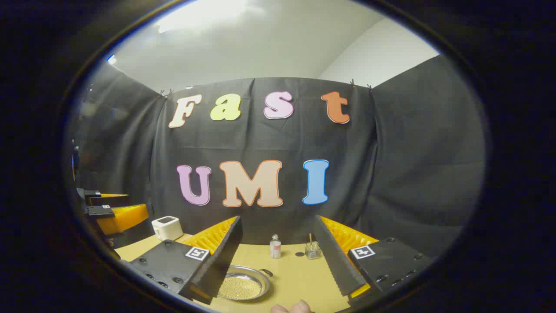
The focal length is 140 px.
what is distance of the spot at pixel (353, 131) to the camera
(Unit: meters)
Answer:
0.844 m, roughly.
Camera distance of the spot at pixel (268, 84)? (Unit: meters)
Answer:
I'd say 0.892 m.
What is the depth value of the spot at pixel (336, 104)? (Unit: meters)
Answer:
0.860 m.
Give the depth of the spot at pixel (345, 93) relative to the camera. (Unit: meters)
Answer:
The spot at pixel (345, 93) sits about 0.885 m away.
